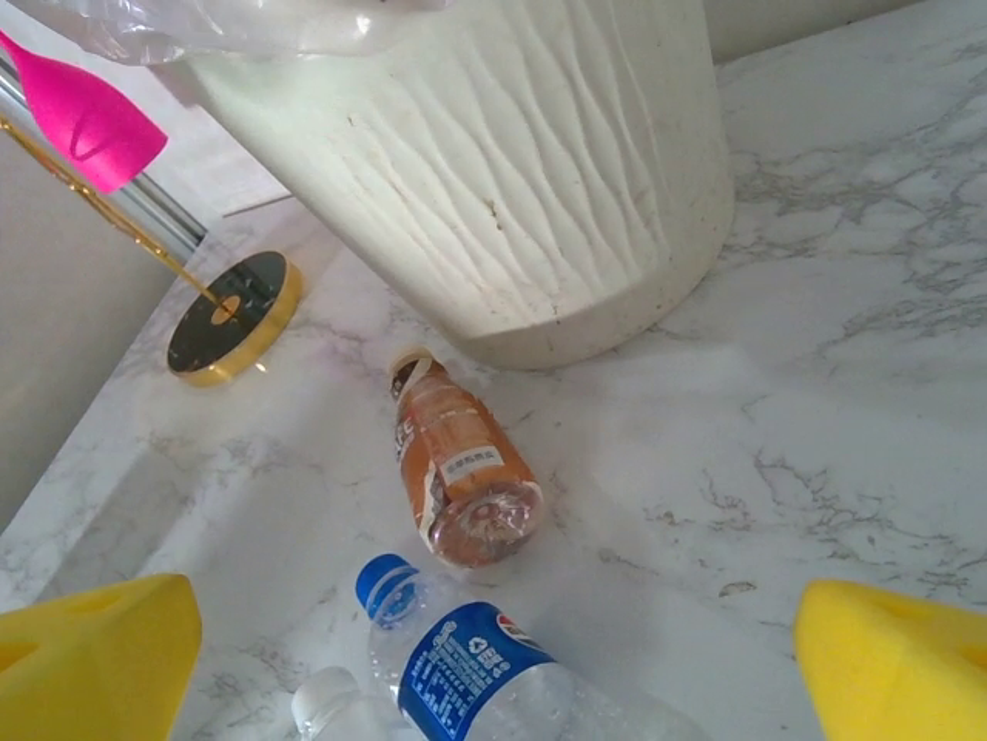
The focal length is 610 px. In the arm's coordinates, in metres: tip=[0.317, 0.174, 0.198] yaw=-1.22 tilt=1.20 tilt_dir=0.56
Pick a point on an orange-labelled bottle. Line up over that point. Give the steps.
Orange-labelled bottle: at (478, 502)
Spot straight below the gripper: below the picture
Gap right in the picture ≈ -0.077 m
Gap up in the picture ≈ 0.102 m
Picture right, in the arm's axes = (cos(yaw), sin(yaw)) = (cos(-1.22), sin(-1.22)) = (0.344, -0.939)
Picture up, in the arm's axes = (-sin(yaw), cos(yaw)) = (0.939, 0.344)
Move = gap right × picture right + gap up × picture up = -0.077 × (0.344, -0.939) + 0.102 × (0.939, 0.344) = (0.069, 0.107) m
New position = tip + move = (0.317, 0.174) + (0.069, 0.107) = (0.386, 0.281) m
Distance to move = √(0.069² + 0.107²) = 0.127 m
Lined up before moving (within 0.02 m)? 0.127 ≥ 0.02, so no
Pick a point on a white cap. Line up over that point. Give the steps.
White cap: at (327, 686)
Spot straight below the gripper: below the picture
Gap right in the picture ≈ -0.160 m
Gap up in the picture ≈ 0.038 m
Picture right, in the arm's axes = (cos(yaw), sin(yaw)) = (cos(-1.22), sin(-1.22)) = (0.344, -0.939)
Picture up, in the arm's axes = (-sin(yaw), cos(yaw)) = (0.939, 0.344)
Move = gap right × picture right + gap up × picture up = -0.160 × (0.344, -0.939) + 0.038 × (0.939, 0.344) = (-0.019, 0.163) m
New position = tip + move = (0.317, 0.174) + (-0.019, 0.163) = (0.298, 0.337) m
Distance to move = √((-0.019)² + 0.163²) = 0.164 m
Lined up before moving (within 0.02 m)? 0.164 ≥ 0.02, so no
